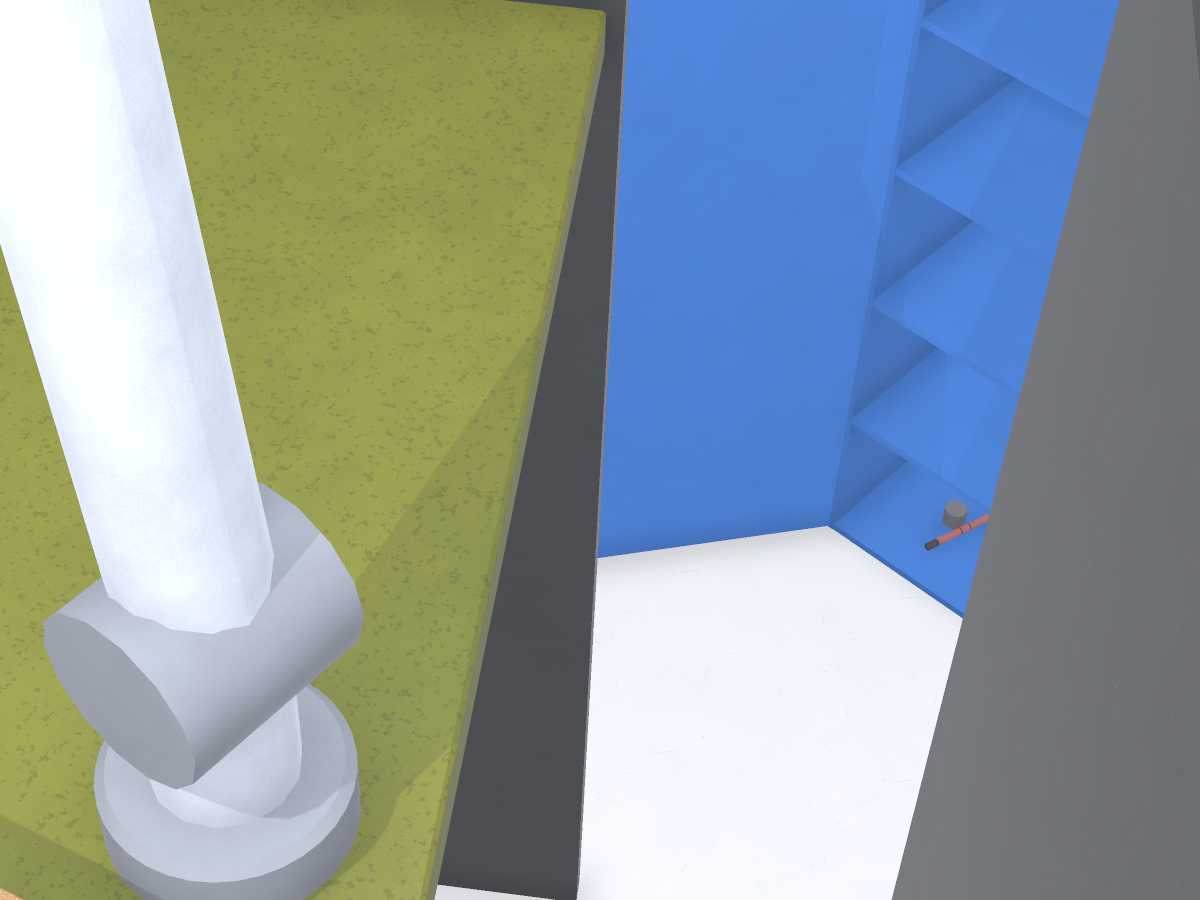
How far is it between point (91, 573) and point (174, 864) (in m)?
0.170

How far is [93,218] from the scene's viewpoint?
1.934 ft

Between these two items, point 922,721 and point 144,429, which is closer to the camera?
point 144,429

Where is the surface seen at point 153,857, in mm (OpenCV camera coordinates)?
(-155, 141, 769)

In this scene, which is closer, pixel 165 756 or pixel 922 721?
pixel 165 756

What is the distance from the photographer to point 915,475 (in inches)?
84.21

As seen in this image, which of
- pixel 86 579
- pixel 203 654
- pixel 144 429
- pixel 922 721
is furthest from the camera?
pixel 922 721

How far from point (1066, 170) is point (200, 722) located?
1228 mm

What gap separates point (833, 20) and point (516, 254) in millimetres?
691

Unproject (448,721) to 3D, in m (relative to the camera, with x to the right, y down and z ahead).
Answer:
(-0.058, 0.104, 0.853)

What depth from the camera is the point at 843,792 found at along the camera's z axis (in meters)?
1.897

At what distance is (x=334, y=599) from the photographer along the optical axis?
28.72 inches

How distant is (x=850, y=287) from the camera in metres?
1.865

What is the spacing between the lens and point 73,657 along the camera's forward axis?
0.721 meters

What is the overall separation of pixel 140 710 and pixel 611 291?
2.166 ft

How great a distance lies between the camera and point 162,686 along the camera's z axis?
689 mm

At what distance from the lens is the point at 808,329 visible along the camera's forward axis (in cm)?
189.2

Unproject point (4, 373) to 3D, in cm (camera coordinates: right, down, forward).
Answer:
(-26.0, -3.3, 97.0)

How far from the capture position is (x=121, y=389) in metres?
0.630

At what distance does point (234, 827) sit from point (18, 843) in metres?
0.091

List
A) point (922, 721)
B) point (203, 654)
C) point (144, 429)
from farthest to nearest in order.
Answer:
point (922, 721) > point (203, 654) > point (144, 429)

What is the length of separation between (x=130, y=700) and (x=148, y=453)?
0.102 metres
